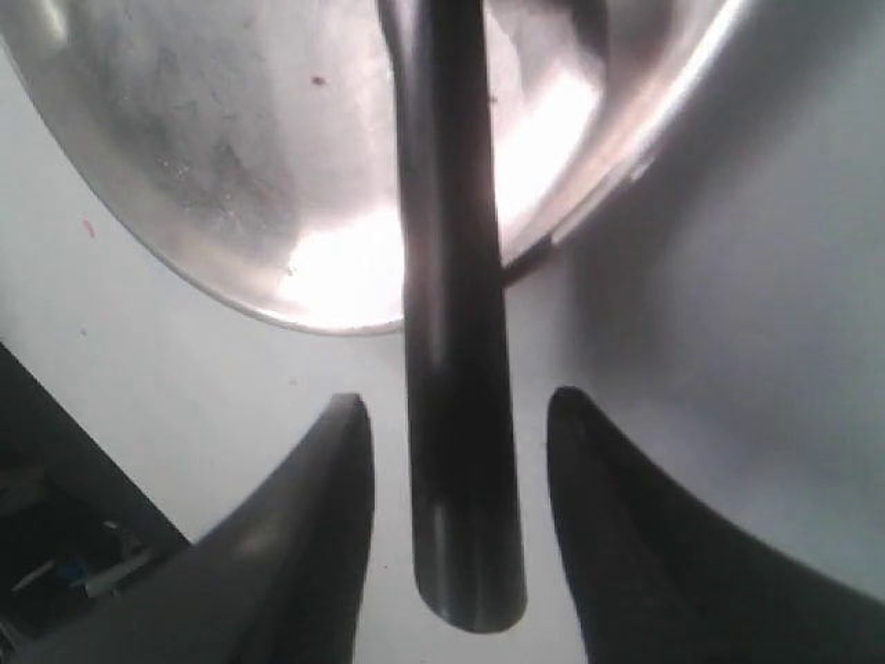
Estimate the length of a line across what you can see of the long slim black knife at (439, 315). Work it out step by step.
Physical size ~ 1.7 cm
Endpoints: (404, 318), (504, 312)
Size in the image = sqrt((504 - 404)**2 + (318 - 312)**2) = 100 px
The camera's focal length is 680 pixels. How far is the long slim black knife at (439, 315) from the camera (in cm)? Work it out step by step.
Distance = focal length * physical size / size in the image = 680 * 1.7 / 100 = 11.6 cm
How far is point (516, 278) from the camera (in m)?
0.139
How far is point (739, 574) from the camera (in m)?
0.067
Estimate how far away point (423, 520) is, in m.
0.111
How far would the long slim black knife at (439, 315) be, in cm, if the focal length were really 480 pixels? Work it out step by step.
Distance = focal length * physical size / size in the image = 480 * 1.7 / 100 = 8.2 cm
